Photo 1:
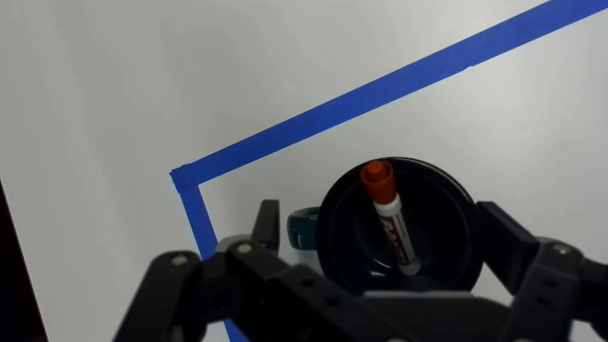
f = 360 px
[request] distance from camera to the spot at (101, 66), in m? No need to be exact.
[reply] 0.40
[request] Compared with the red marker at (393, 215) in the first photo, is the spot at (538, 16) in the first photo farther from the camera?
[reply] Yes.
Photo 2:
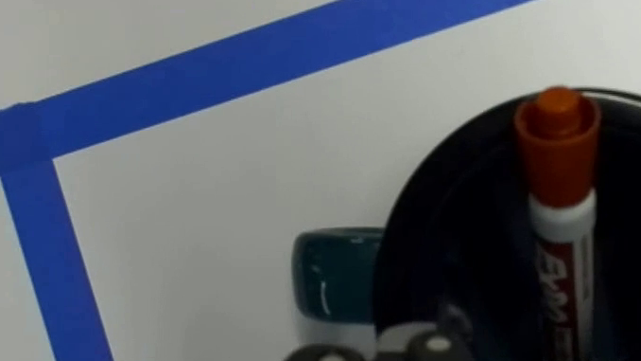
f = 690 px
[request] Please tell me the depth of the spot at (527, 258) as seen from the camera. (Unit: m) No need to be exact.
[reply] 0.19
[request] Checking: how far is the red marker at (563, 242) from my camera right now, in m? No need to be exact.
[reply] 0.17
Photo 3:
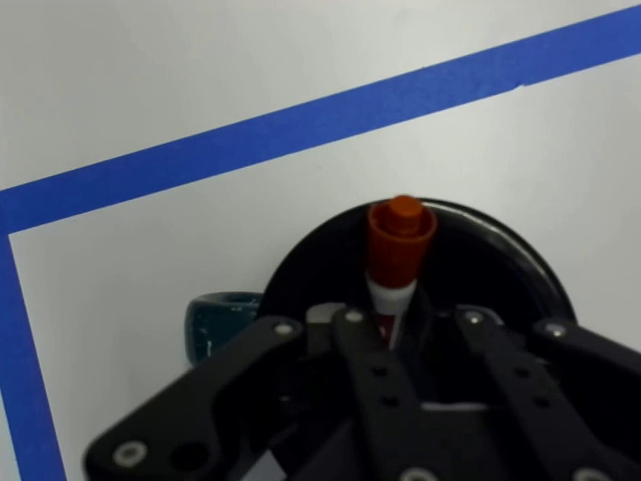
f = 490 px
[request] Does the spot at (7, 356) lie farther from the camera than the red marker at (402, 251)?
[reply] Yes.
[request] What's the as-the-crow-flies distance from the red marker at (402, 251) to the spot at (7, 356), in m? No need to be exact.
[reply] 0.22
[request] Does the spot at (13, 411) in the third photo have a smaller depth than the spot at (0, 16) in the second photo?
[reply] Yes.
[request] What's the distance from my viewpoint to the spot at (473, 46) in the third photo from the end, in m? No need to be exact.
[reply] 0.29
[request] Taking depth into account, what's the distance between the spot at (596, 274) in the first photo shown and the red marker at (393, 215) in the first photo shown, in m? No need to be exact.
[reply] 0.12
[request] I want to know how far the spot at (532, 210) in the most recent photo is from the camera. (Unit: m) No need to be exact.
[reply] 0.25
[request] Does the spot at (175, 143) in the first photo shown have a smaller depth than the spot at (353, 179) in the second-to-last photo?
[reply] No.
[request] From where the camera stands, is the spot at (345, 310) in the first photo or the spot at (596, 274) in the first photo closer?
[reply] spot at (345, 310) in the first photo
